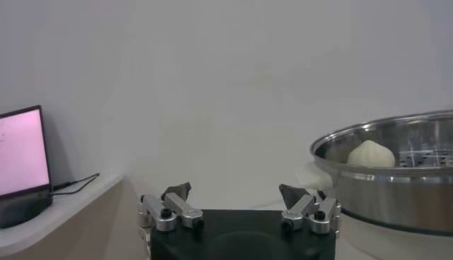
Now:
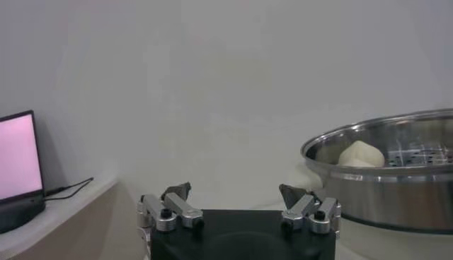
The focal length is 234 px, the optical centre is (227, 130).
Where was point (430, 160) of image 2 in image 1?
[443, 161]
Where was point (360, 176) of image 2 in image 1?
[372, 176]
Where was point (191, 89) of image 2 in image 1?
[198, 86]
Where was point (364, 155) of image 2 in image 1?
[375, 155]
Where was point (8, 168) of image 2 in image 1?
[17, 162]
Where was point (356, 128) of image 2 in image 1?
[366, 128]
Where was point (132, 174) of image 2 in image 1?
[137, 171]
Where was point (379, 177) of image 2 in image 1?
[392, 177]
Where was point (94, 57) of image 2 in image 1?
[101, 53]
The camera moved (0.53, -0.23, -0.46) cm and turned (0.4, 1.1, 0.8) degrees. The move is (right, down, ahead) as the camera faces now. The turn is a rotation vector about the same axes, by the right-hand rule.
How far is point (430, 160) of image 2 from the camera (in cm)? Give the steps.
Same point in image 1: (443, 161)
Lens distortion: small
With the camera's turn undone = (443, 161) rotated by (-0.4, -1.1, -0.8) degrees = (435, 159)
Parallax in x = 435 − 430 = 5 px, too small to triangulate
Depth by eye ≈ 40.8 cm
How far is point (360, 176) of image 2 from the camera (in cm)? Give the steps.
Same point in image 1: (372, 176)
Lens distortion: small
With the camera's turn undone = (372, 176) rotated by (-0.4, -1.1, -0.8) degrees = (367, 175)
Parallax in x = 367 − 360 = 7 px, too small to triangulate
Depth by eye ≈ 27.4 cm
